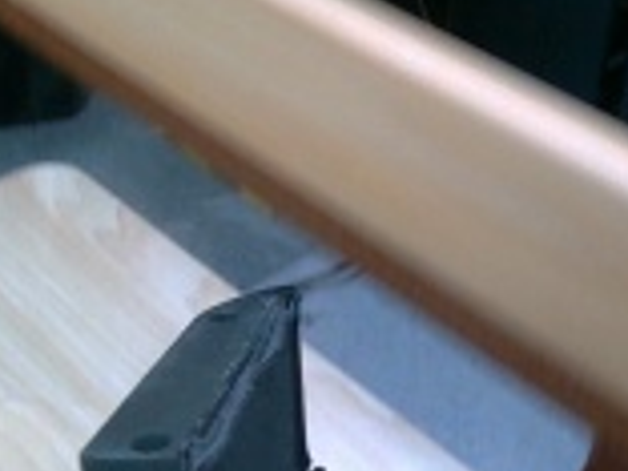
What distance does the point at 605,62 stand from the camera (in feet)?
4.858

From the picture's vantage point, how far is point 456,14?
60.47 inches

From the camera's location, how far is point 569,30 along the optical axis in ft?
4.774

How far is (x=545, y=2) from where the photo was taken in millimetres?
1447
